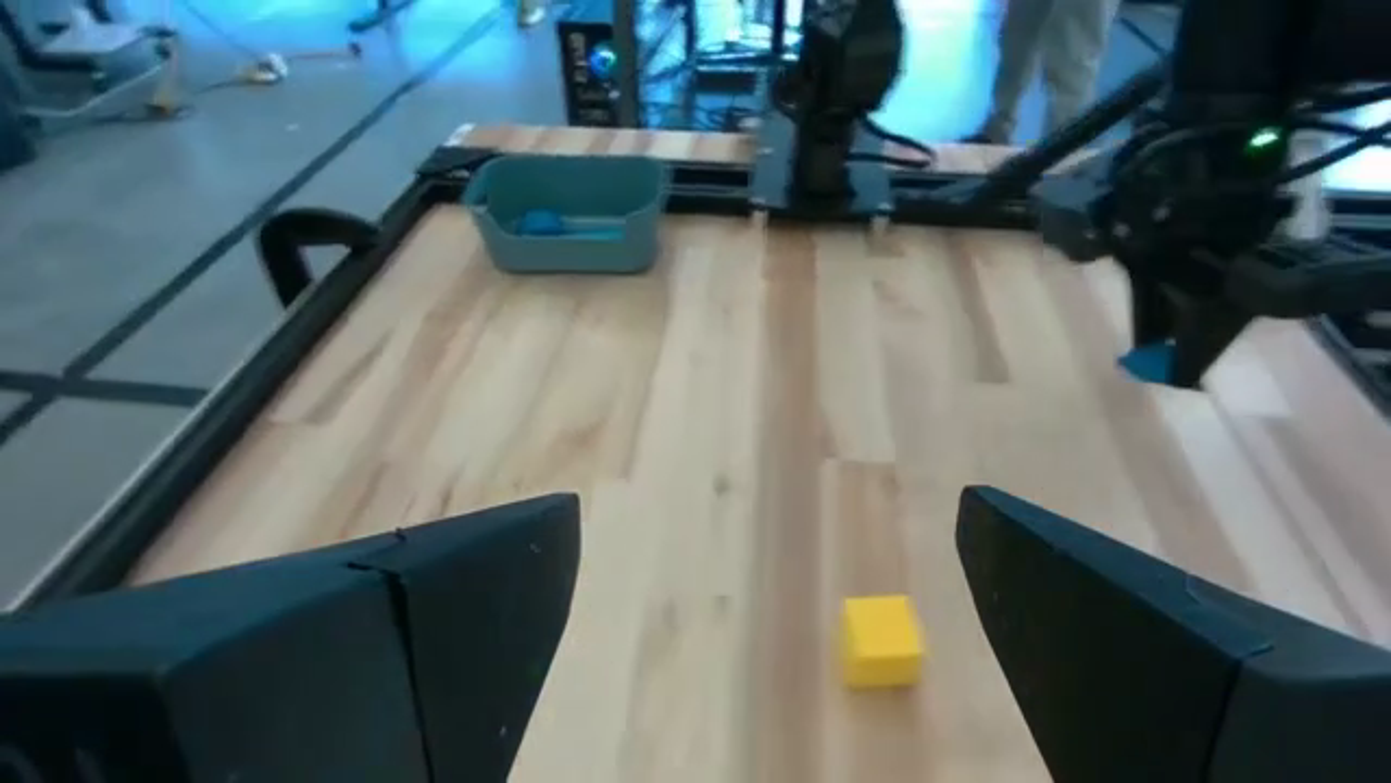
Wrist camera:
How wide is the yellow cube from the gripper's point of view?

My estimate is 0.036 metres.

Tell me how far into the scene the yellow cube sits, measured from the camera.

The camera is 0.306 metres from the yellow cube.

